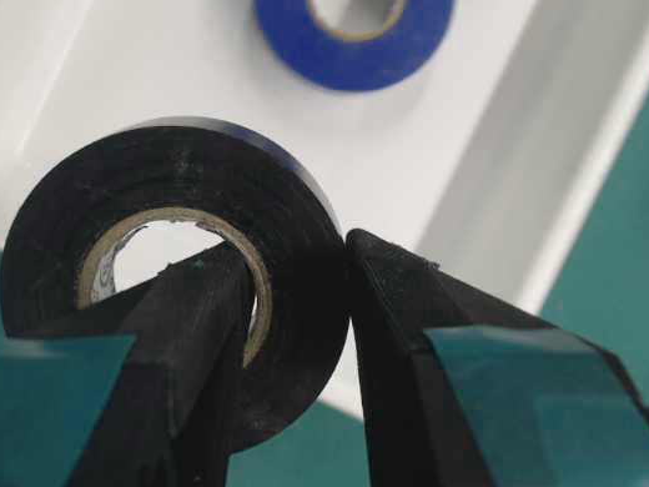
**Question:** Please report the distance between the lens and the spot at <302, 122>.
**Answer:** 0.319 m

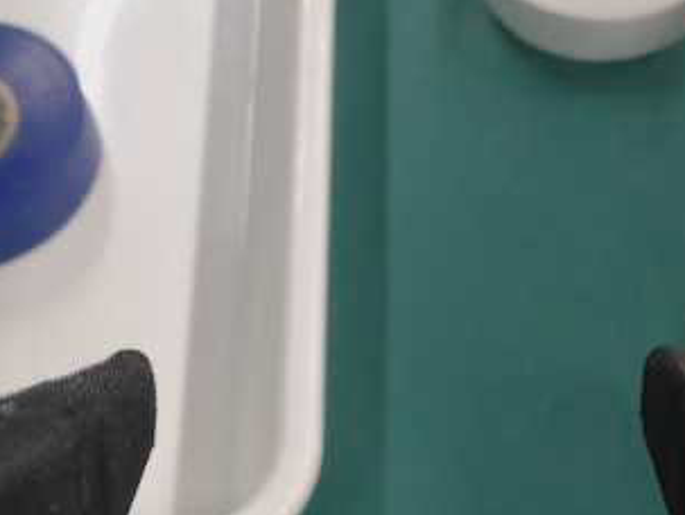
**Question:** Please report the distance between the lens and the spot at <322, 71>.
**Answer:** 0.386 m

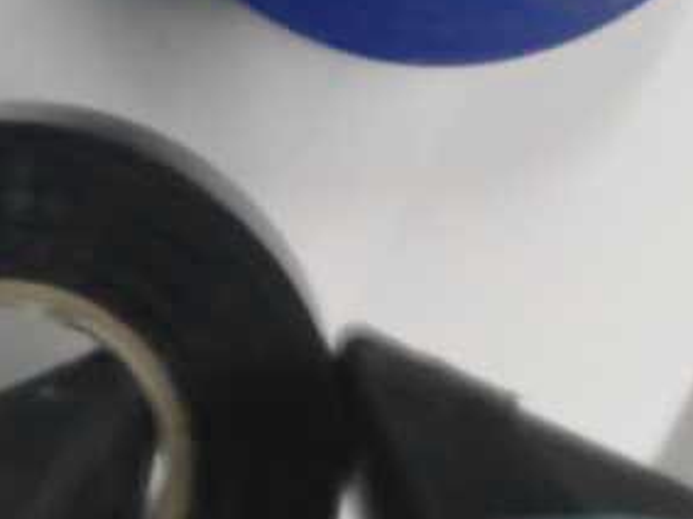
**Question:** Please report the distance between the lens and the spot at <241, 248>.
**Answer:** 0.146 m

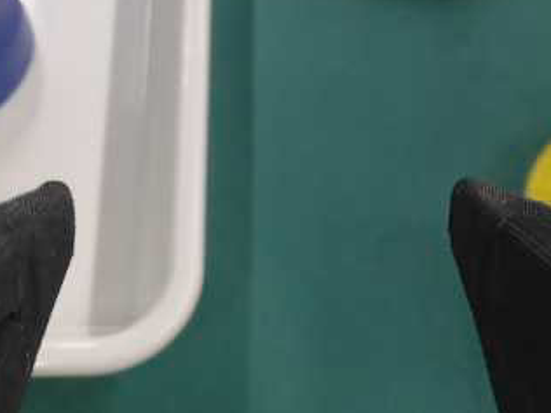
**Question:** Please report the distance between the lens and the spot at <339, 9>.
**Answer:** 0.424 m

